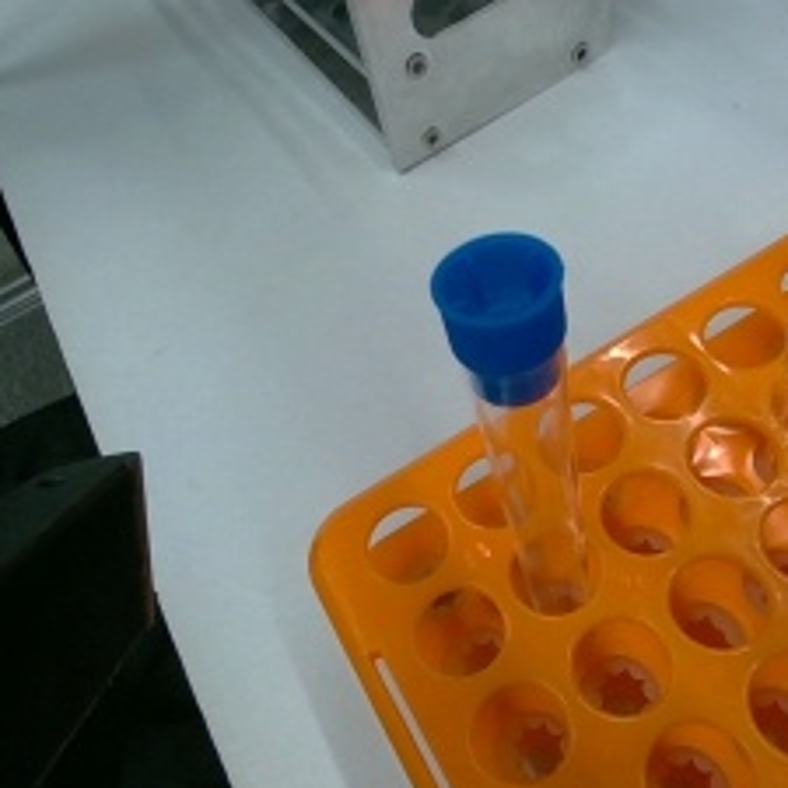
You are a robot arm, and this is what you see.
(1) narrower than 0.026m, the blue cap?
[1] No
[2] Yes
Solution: [2] Yes
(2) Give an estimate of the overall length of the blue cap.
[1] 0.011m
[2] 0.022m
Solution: [2] 0.022m
